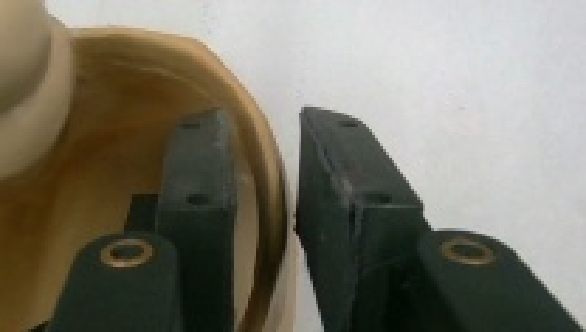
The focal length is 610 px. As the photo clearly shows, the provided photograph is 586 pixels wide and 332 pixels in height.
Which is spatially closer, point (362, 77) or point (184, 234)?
point (184, 234)

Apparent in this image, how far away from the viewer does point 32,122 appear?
96 mm

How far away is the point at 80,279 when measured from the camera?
69 mm

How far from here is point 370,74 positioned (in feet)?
0.616

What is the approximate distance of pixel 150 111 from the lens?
0.462 ft

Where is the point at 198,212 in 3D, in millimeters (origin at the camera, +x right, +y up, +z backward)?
(-13, -6, -79)

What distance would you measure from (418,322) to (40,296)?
93mm

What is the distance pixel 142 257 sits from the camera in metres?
0.074

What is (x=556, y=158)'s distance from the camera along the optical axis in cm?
18.0

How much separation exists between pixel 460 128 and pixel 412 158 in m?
0.017

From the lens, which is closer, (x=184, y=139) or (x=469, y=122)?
(x=184, y=139)

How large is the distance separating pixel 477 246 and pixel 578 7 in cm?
14.2

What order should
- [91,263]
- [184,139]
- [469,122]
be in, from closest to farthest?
[91,263], [184,139], [469,122]

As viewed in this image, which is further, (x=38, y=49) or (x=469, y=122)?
(x=469, y=122)

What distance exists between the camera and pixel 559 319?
68 millimetres

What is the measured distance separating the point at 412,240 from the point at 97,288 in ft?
0.138

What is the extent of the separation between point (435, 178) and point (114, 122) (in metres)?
0.091

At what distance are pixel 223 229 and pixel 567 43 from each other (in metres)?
0.150

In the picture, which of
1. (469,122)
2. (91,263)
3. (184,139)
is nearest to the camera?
(91,263)

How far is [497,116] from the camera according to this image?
0.603ft

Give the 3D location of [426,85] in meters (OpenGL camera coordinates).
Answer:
(0.039, 0.023, -0.187)

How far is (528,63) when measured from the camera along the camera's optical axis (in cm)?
18.9

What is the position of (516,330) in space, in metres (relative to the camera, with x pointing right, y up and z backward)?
(0.023, -0.017, -0.065)
